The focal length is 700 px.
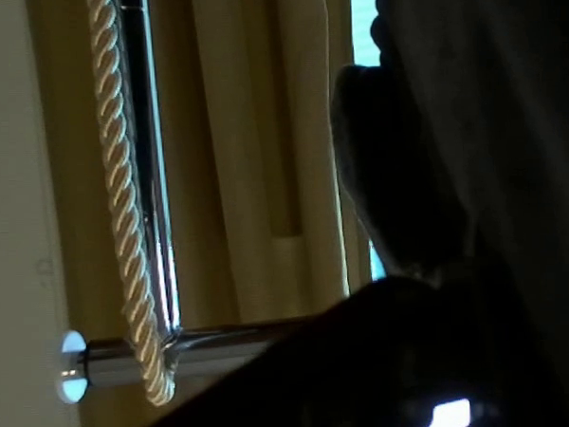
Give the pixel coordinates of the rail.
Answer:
(160, 203)

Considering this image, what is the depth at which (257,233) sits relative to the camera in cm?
110.2

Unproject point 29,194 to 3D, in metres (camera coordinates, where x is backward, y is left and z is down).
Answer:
(-1.269, 0.426, -0.035)

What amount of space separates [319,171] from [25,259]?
1.803 feet

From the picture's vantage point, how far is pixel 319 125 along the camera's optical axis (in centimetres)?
106.9

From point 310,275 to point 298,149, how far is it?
19.8 cm

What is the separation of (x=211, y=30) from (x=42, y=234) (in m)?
0.477

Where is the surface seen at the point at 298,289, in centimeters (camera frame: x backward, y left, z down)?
(-112.1, -2.4, 12.0)

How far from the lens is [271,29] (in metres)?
1.084

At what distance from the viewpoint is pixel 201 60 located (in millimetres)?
1074

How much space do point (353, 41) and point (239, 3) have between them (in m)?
0.194

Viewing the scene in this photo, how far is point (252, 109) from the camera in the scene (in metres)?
1.084

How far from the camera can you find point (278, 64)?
1.085 metres

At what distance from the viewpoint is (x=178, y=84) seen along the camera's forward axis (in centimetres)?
109.3

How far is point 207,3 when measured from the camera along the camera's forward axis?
1.060 metres

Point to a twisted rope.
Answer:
(115, 108)
